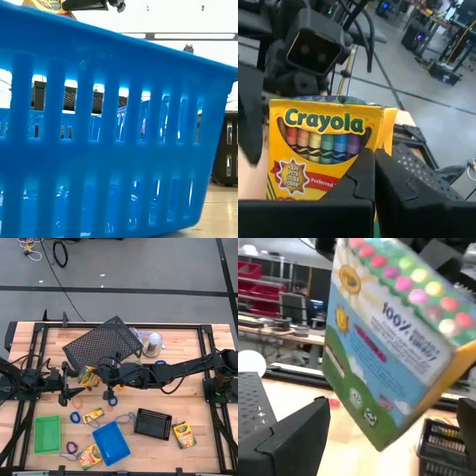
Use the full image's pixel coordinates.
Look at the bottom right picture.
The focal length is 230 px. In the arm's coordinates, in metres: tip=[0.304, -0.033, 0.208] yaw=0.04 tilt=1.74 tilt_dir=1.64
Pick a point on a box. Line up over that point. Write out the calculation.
Box: pixel (405, 335)
Going straight down, the gripper lands at: (396, 410)
Error right in the image ≈ -0.004 m
Error up in the image ≈ -0.015 m (measured in the arm's xy plane; from this camera angle, the point appears above the landing spot)
Image right, in the arm's axes = (cos(yaw), sin(yaw)) = (cos(0.04), sin(0.04)) = (0.999, 0.040)
Image up, in the arm's axes = (-sin(yaw), cos(yaw)) = (-0.040, 0.999)
Move = error right · image right + error up · image up = -0.004 · (0.999, 0.040) + (-0.015) · (-0.040, 0.999) = (-0.003, -0.015) m
Target = tip + move = (0.304, -0.033) + (-0.003, -0.015) = (0.301, -0.048) m
Length of the move = √((-0.003)² + (-0.015)²) = 0.015 m
Lined up before the move (within 0.02 m)? 0.015 < 0.02, so yes
